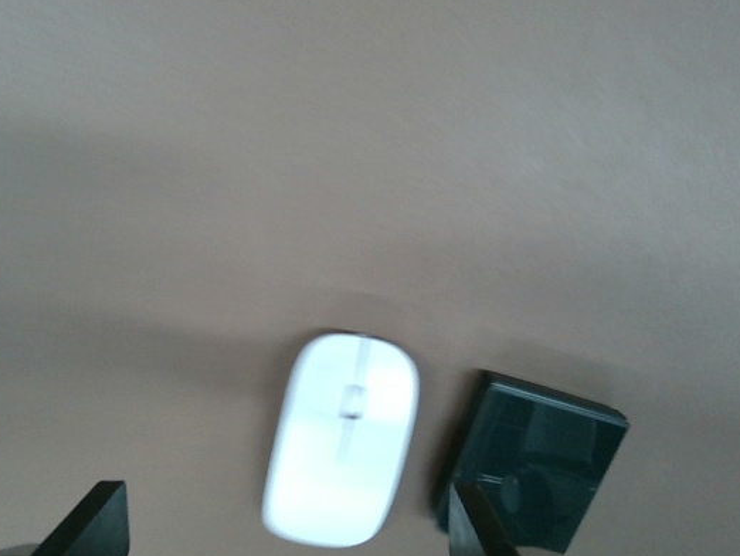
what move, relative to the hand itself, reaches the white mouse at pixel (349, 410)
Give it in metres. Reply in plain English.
The white mouse at pixel (349, 410) is 0.022 m to the right, 0.010 m up and 0.077 m forward.
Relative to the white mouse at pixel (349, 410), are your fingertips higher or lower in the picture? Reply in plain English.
The fingertips are lower in the picture.
